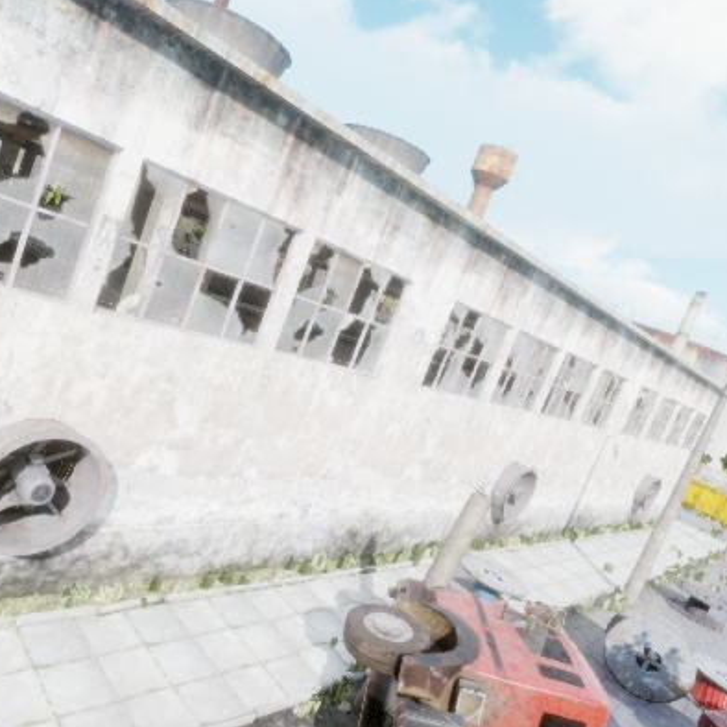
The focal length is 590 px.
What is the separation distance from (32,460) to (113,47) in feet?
21.4

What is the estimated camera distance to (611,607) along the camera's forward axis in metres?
22.1

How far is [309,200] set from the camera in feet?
38.3

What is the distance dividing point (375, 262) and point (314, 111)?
4081 millimetres

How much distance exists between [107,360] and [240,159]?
167 inches

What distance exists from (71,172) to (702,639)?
3588 centimetres

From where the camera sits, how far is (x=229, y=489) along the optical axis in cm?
1292

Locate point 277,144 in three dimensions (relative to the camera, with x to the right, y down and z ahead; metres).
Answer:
(-1.63, -4.06, 10.68)

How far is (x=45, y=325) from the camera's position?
874 centimetres

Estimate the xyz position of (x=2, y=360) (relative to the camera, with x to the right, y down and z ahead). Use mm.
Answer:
(-5542, -51, 8456)

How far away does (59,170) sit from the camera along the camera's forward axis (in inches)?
1201

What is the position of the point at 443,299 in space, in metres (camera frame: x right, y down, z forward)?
(2.06, -1.75, 16.20)

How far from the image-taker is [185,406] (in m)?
11.3

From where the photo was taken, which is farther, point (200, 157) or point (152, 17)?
point (200, 157)

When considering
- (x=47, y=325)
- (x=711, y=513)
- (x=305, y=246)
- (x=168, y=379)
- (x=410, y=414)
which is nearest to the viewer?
(x=47, y=325)

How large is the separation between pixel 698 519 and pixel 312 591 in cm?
4790

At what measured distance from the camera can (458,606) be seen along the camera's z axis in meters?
10.1

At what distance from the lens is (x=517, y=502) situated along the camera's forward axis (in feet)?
78.4

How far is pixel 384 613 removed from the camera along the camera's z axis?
9476 millimetres

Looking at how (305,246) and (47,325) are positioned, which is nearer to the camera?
(47,325)

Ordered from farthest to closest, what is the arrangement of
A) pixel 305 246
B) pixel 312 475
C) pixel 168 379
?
pixel 312 475
pixel 305 246
pixel 168 379

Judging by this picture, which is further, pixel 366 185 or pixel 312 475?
pixel 312 475

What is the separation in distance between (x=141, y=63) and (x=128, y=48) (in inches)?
10.4
